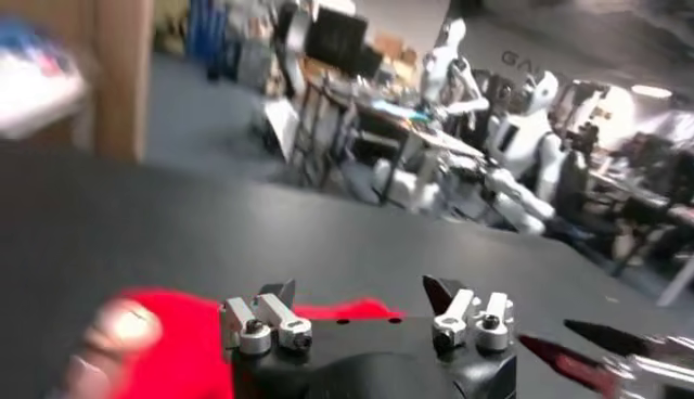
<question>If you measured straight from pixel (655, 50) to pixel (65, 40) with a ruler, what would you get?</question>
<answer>280in</answer>
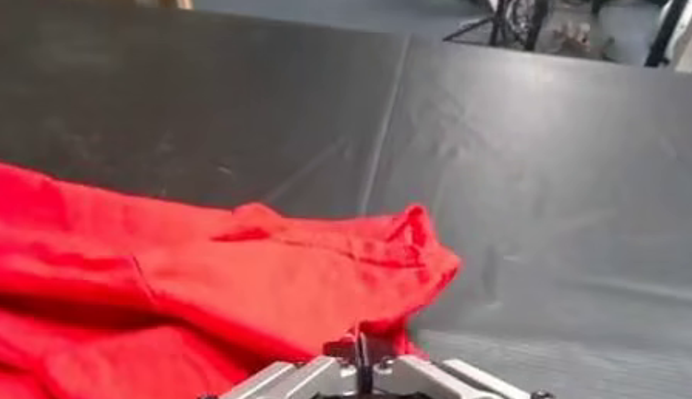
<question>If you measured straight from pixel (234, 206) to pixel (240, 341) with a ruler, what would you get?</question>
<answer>5in</answer>
